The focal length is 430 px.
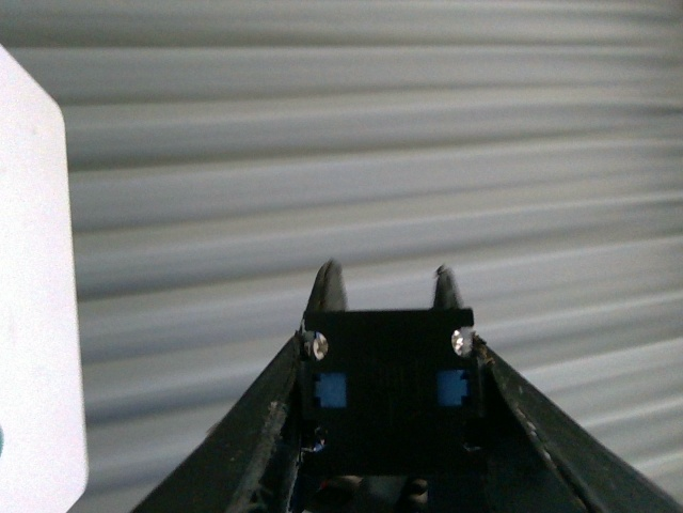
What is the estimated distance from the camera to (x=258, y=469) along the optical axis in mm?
62

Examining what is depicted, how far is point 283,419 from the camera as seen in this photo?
0.073 meters

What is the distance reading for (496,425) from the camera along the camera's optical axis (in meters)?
0.080

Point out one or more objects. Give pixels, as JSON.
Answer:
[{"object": "corrugated grey shutter", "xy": [374, 139]}]

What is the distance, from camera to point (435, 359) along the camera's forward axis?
0.083 metres

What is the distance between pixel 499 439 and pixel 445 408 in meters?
0.011

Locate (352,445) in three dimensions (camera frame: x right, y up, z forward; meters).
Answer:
(0.002, -0.035, 0.081)

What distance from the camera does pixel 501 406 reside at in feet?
0.254

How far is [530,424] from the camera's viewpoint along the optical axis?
0.069m

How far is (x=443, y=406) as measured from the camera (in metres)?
0.082

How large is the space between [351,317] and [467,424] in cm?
3.1

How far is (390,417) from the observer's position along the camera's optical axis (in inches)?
3.25

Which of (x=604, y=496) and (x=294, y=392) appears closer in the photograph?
(x=604, y=496)

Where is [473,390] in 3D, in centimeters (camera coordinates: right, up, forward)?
(2.6, -2.5, 8.2)

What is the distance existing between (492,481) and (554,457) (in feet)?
0.079

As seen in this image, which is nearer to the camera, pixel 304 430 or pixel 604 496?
pixel 604 496
